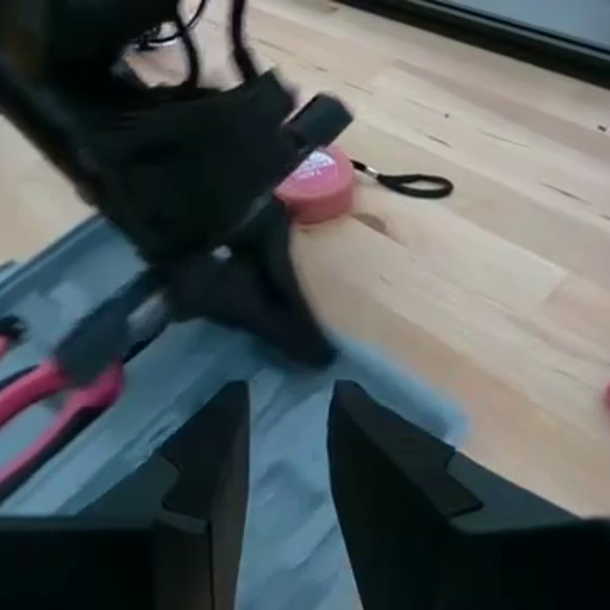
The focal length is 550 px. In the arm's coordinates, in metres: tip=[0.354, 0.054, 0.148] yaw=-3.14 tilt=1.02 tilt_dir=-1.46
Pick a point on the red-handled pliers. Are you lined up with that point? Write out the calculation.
Red-handled pliers: at (19, 407)
Going straight down, the gripper lands at: (316, 567)
Gap right in the image ≈ -0.143 m
Gap up in the image ≈ 0.076 m
Image right, in the arm's axes = (cos(yaw), sin(yaw)) = (cos(-3.14), sin(-3.14)) = (-1.000, -0.002)
Image up, in the arm's axes = (-sin(yaw), cos(yaw)) = (0.002, -1.000)
Move = gap right × image right + gap up × image up = -0.143 × (-1.000, -0.002) + 0.076 × (0.002, -1.000) = (0.143, -0.076) m
Target = tip + move = (0.354, 0.054) + (0.143, -0.076) = (0.497, -0.022) m
Distance to move = √(0.143² + (-0.076)²) = 0.162 m
Lined up (within 0.02 m)? 0.162 ≥ 0.02, so no
